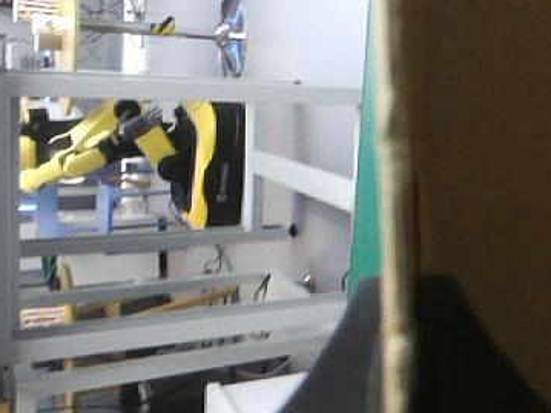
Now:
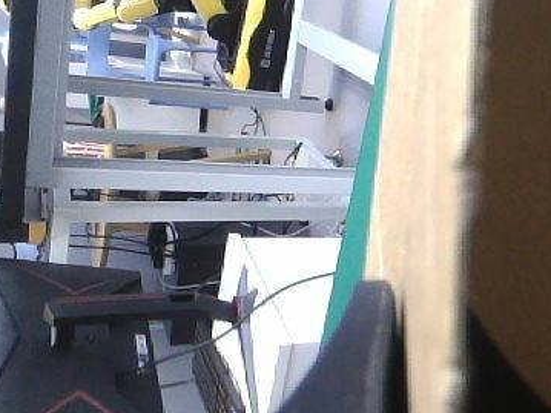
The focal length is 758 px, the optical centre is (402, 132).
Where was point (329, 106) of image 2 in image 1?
[293, 232]
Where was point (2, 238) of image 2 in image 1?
out of view
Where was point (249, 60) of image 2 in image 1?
[205, 197]
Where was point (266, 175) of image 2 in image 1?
[237, 316]
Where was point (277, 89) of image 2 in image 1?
[237, 222]
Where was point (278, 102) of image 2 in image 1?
[240, 235]
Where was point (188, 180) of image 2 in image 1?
[154, 334]
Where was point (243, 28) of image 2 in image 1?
[195, 166]
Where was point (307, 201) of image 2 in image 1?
[284, 335]
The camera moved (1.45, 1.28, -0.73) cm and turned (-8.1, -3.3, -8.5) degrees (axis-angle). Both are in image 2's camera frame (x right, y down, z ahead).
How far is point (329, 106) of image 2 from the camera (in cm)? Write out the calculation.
Match in image 1: (293, 232)
Lens distortion: small
Corrected for the turn = (293, 232) rotated by (8.1, 3.3, 8.5) degrees = (332, 111)
Shift in y = 111 − 106 = 5 px, too small to triangulate
Depth by eye ≈ 342.2 cm
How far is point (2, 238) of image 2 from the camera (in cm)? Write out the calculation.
Match in image 1: out of view, so can't triangulate
Depth by eye ≈ 178.7 cm
